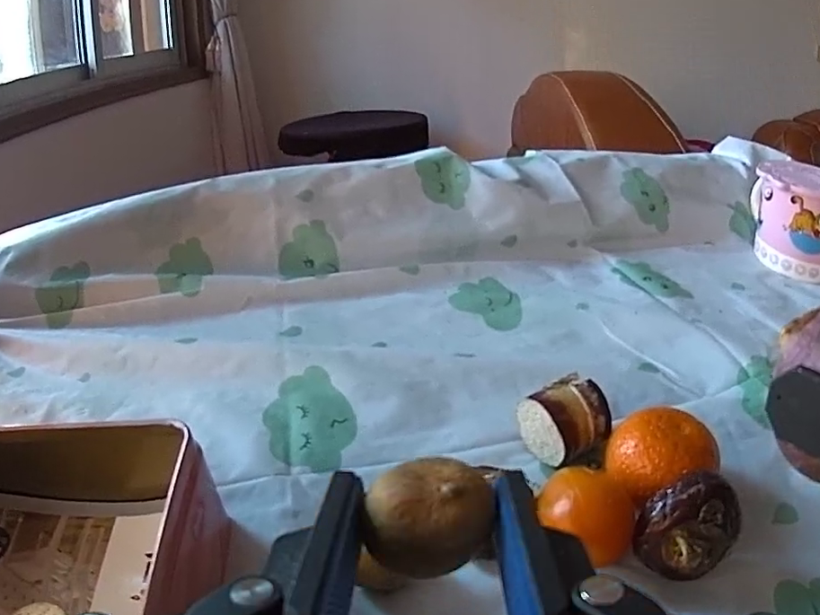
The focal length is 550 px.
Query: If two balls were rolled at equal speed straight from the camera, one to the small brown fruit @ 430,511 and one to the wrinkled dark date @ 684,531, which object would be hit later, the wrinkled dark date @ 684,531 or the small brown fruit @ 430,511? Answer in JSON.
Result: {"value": "the wrinkled dark date"}
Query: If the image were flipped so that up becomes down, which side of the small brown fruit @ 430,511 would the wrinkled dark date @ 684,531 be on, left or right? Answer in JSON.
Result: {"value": "right"}
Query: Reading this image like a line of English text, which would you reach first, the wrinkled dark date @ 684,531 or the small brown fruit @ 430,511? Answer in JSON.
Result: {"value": "the small brown fruit"}
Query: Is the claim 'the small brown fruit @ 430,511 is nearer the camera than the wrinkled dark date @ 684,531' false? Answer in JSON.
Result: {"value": "no"}
